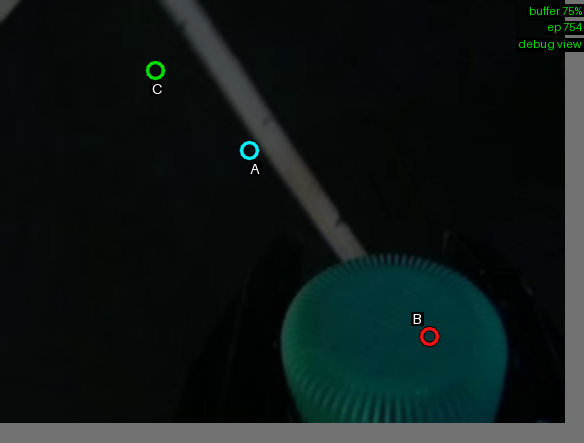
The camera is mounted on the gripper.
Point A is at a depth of 41.4 cm.
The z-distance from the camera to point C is 42.1 cm.
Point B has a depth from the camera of 6.7 cm.
